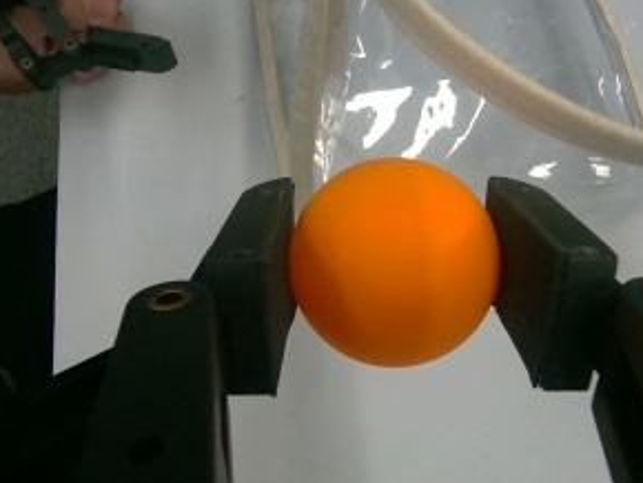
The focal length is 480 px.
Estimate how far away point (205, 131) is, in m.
0.335
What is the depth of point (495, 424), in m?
0.272
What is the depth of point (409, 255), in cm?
8.8
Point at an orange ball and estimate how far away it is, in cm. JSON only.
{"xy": [393, 258], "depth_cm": 8.8}
